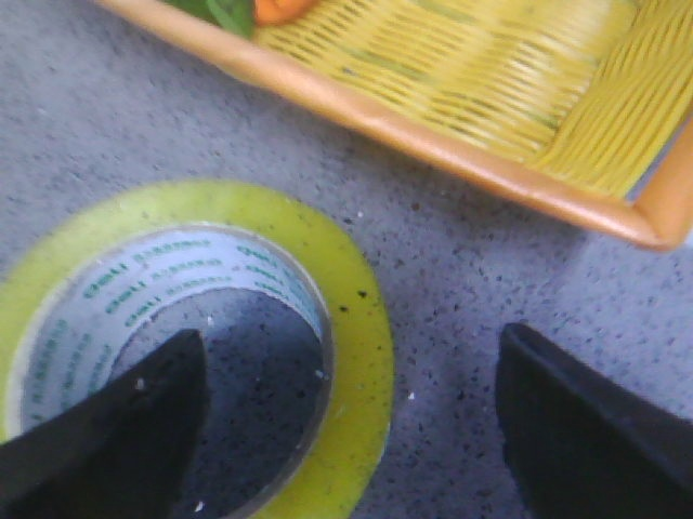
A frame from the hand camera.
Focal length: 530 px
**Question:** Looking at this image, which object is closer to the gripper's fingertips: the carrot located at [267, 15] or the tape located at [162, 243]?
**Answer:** tape

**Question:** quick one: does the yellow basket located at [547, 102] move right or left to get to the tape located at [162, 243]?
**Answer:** left

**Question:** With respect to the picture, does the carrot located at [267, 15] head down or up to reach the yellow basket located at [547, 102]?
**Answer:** down

